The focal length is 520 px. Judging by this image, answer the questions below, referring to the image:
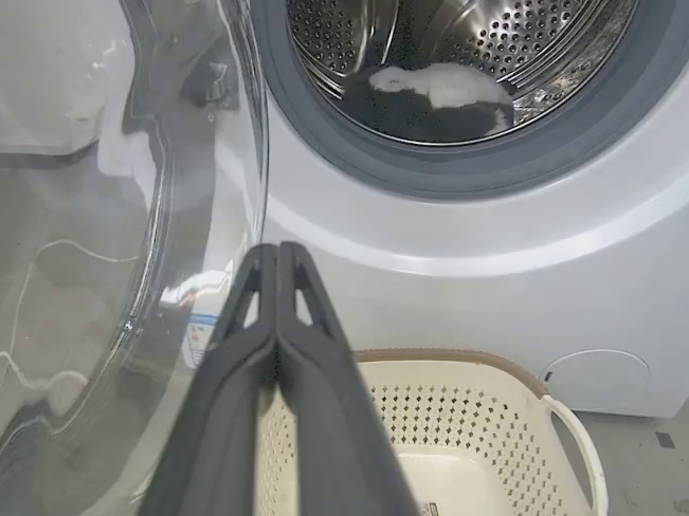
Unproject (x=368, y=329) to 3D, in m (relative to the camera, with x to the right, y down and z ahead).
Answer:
(0.026, 0.081, 0.597)

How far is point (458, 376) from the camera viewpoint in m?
0.577

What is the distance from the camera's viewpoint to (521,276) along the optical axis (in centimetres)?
52.9

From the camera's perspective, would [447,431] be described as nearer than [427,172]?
No

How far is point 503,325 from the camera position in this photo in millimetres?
575

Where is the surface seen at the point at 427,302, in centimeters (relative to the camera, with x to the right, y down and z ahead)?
(8.5, 4.8, 56.5)

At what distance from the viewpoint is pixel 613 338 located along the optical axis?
57.5 centimetres

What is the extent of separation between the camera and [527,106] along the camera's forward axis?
554mm

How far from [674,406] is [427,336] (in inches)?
11.93

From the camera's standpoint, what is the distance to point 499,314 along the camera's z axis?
56.5cm

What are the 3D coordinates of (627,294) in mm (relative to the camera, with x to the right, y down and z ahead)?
(272, 35, 533)

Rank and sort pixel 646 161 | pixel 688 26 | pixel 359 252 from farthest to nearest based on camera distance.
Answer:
pixel 359 252 → pixel 646 161 → pixel 688 26

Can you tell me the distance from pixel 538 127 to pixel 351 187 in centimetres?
18.6

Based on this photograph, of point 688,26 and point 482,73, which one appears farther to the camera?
point 482,73

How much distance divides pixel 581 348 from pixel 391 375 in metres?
0.205

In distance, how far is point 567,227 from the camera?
19.93 inches

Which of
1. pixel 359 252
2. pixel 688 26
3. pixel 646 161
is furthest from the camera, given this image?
pixel 359 252

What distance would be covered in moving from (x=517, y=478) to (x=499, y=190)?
0.996 ft

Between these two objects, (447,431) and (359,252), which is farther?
(447,431)

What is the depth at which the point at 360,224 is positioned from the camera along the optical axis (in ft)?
1.729

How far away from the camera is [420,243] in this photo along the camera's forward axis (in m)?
0.534

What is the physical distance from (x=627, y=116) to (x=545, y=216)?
4.28 inches

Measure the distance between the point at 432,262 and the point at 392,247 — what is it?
43 millimetres
